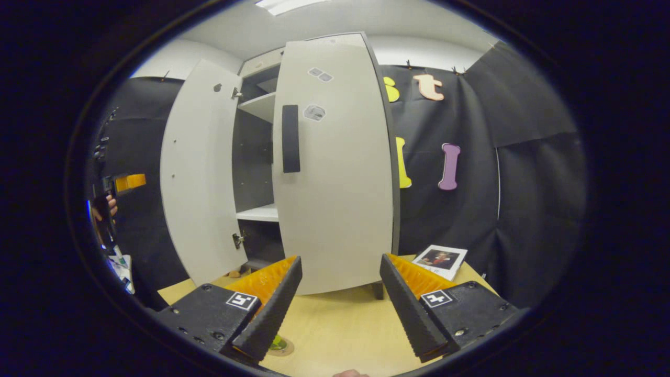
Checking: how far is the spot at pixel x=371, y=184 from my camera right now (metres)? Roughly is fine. About 0.34 metres.
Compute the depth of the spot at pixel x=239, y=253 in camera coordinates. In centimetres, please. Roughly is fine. About 48 centimetres.
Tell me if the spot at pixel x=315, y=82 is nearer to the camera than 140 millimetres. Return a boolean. False
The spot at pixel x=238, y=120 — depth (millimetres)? About 471 millimetres.
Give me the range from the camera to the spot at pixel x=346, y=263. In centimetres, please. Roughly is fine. About 35 centimetres.
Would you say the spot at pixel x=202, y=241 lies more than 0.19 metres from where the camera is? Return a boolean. True
